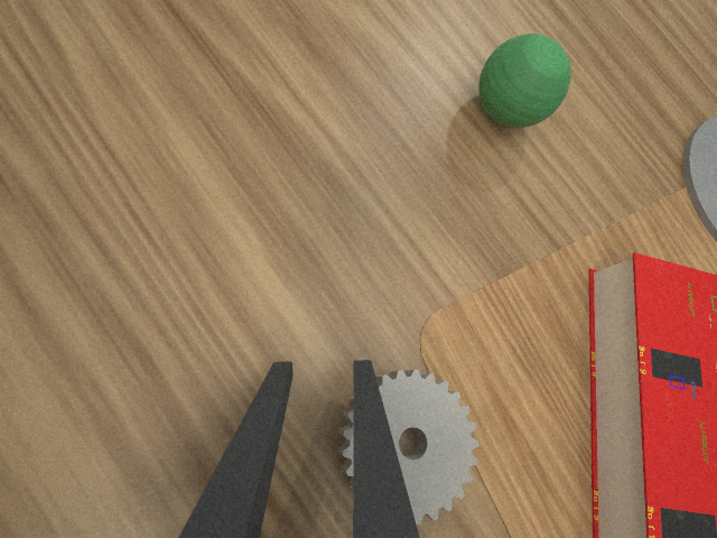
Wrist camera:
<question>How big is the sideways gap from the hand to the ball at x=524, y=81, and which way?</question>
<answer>3.3 inches right, more or less.</answer>
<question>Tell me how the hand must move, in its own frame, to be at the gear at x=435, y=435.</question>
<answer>Head 1.6 inches right, 0.9 inches down and 0.3 inches back.</answer>
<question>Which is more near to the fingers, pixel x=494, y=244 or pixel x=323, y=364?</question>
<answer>I'd say pixel x=323, y=364.</answer>
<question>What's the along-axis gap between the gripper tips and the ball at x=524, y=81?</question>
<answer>Still 2.6 inches.</answer>
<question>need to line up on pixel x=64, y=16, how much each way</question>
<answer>Move the gripper 4.2 inches left and 4.8 inches up.</answer>
